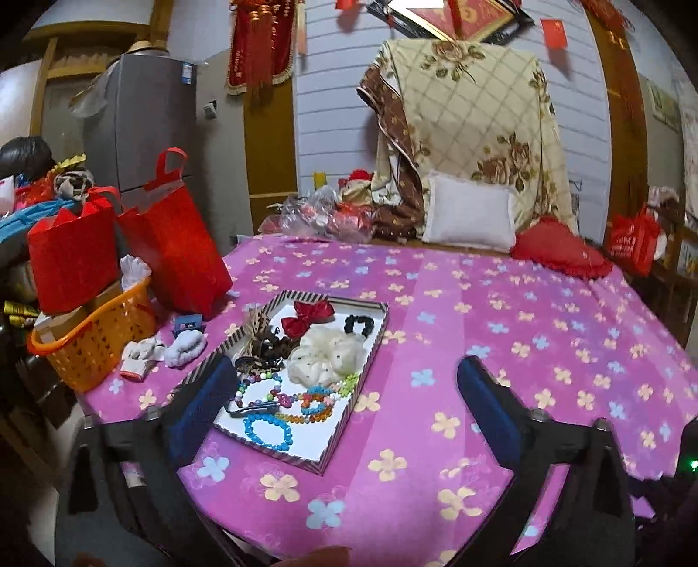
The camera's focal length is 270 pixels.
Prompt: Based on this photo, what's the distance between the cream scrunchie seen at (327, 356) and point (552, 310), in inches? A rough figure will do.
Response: 21 in

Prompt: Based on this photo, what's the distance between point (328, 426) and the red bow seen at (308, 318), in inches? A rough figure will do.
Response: 9 in

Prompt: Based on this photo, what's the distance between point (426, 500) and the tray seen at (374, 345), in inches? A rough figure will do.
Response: 9 in

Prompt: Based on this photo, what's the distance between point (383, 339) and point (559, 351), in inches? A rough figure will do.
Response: 13 in

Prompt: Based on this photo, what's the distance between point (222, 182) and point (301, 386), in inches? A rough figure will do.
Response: 64 in

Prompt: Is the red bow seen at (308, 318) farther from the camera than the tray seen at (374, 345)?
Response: yep

